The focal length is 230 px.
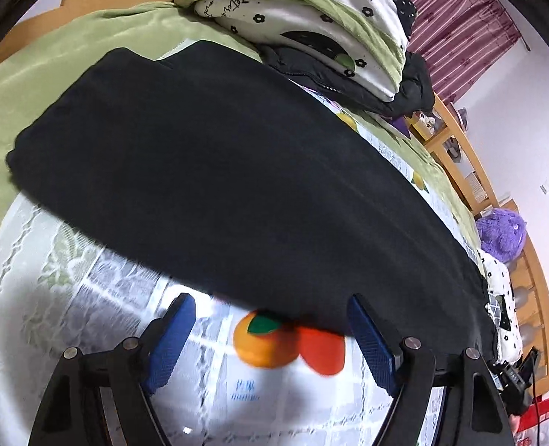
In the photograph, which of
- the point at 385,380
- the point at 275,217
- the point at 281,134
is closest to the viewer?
the point at 385,380

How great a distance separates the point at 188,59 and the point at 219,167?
20.5 centimetres

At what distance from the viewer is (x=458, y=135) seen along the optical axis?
2.708 feet

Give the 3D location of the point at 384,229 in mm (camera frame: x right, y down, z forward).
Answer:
(119, 6, 230)

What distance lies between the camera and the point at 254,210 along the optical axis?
0.15m

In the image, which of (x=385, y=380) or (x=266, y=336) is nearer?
(x=385, y=380)

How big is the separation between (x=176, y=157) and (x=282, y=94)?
0.696ft

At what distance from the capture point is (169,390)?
8.0 cm

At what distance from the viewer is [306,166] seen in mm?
192

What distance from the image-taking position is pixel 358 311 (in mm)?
95

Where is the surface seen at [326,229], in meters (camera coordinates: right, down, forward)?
(0.040, 0.005, 0.176)

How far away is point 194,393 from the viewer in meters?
0.09

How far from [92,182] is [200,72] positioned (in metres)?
0.20

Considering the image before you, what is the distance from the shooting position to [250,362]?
0.358 feet

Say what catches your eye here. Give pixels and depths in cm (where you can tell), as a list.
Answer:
- piled quilt (313, 18)
- dark jacket (403, 91): 52.4 cm
- fruit-printed bed sheet (99, 304): 8.3 cm
- black pants (238, 169): 15.4 cm

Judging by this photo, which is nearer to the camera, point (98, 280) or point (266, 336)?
point (98, 280)

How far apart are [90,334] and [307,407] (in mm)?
128

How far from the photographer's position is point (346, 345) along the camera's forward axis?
14.8cm
